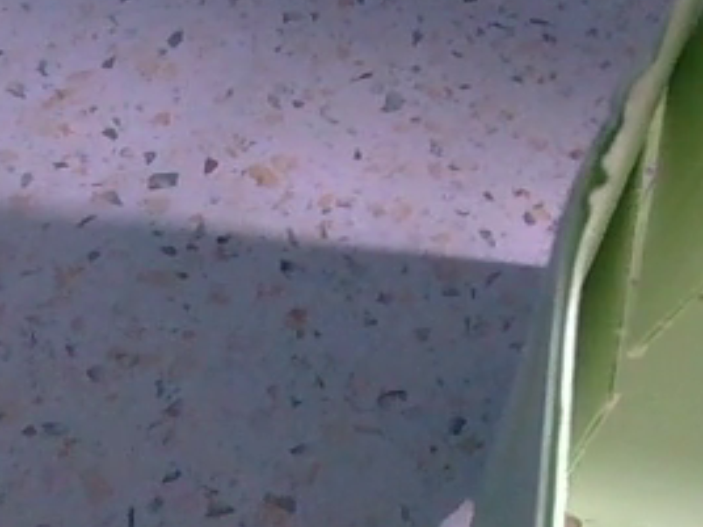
Give the depth of point x=386, y=336 relative to the camera. -> 0.159 m
How much is the distance from point x=240, y=119 to point x=434, y=6? -> 0.042 m
Depth to point x=520, y=24, please. -> 0.185 m
Compute the depth of point x=240, y=119 in camera coordinates. -> 0.176 m
